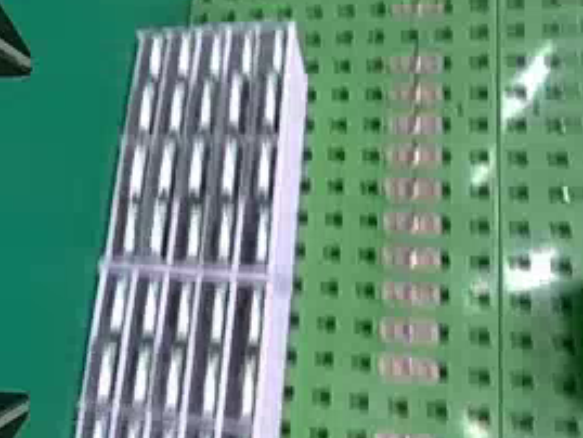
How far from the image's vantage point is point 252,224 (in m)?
0.541

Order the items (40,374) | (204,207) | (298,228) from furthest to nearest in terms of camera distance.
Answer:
(298,228), (204,207), (40,374)

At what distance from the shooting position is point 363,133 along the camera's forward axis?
723 millimetres

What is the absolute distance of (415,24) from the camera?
0.754 meters

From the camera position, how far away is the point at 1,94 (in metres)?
0.409

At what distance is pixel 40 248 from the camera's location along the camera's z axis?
0.463 metres

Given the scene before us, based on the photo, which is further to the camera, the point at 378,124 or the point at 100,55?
the point at 378,124

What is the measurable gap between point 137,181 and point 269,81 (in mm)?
204

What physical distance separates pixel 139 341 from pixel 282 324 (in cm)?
19.4

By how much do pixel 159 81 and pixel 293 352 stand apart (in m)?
0.413

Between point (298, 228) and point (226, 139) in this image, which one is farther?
point (298, 228)

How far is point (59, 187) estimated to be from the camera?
19.32 inches

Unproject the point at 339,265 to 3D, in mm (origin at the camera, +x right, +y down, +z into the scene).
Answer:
(66, 67, 679)

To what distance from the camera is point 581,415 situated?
594mm

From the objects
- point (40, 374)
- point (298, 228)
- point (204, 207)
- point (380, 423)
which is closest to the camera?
point (40, 374)

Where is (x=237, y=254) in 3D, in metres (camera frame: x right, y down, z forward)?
(-0.064, 0.041, 0.538)

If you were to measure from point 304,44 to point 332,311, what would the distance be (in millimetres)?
430

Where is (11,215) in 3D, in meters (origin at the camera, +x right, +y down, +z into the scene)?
(-0.268, -0.003, 0.425)

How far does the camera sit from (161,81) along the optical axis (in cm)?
60.7

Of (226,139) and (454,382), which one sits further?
(454,382)

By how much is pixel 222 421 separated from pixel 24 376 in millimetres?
210

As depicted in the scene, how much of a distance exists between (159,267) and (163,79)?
0.250 meters

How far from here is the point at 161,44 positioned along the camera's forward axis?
0.627 meters
